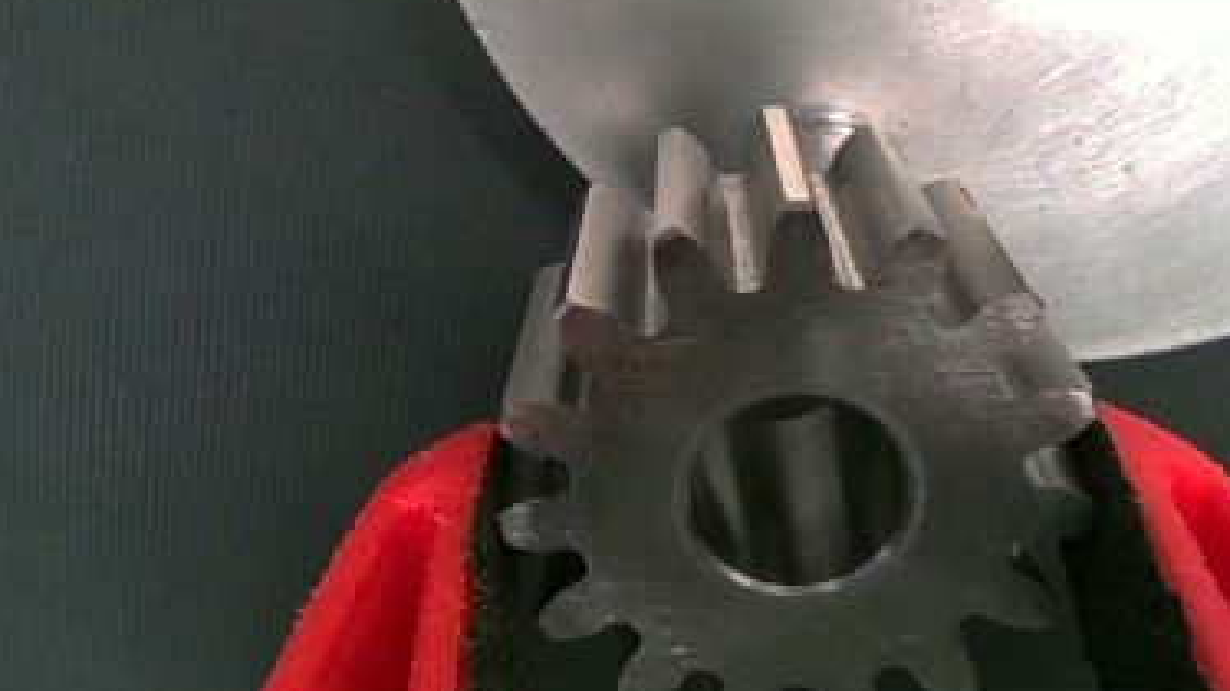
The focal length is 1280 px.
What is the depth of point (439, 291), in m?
0.147
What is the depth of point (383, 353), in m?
0.149
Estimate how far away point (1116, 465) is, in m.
0.083
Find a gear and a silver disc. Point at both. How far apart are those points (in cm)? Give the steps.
Gear: pixel (797, 389), depth: about 8.3 cm
Silver disc: pixel (1208, 133), depth: about 13.2 cm
Gap in the image plane: about 5.1 cm
Depth gap = 13.2 - 8.3 = 4.9 cm
Total distance = sqrt(gap in the image plane^2 + depth gap^2) = sqrt(5.1^2 + 4.9^2) = 7.1 cm
